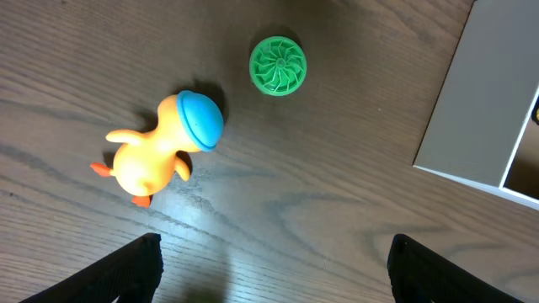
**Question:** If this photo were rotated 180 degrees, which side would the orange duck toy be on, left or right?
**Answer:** Right.

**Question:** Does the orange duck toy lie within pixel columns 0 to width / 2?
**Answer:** Yes.

